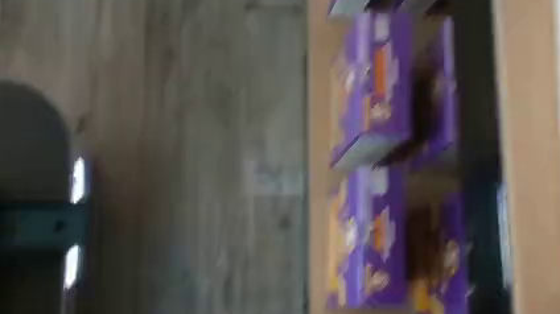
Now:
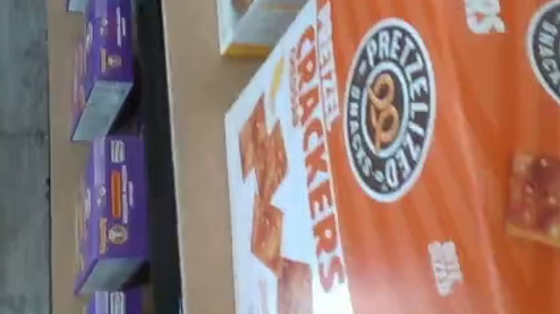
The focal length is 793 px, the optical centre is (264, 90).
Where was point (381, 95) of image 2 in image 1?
out of view
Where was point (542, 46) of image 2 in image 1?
out of view
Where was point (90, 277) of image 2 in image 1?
[349, 151]
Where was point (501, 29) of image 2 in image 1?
out of view
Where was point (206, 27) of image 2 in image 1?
out of view
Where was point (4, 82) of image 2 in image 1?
out of view
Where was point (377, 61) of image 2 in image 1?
out of view
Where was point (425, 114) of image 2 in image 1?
out of view
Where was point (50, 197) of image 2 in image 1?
[308, 71]
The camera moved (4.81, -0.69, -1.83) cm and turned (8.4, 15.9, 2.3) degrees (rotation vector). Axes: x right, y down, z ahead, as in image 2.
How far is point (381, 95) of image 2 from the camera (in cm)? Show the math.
Match in image 1: out of view, so can't triangulate
Estimated depth: about 24.8 cm
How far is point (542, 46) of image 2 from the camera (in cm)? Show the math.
Match in image 1: out of view, so can't triangulate
Estimated depth: about 22.2 cm
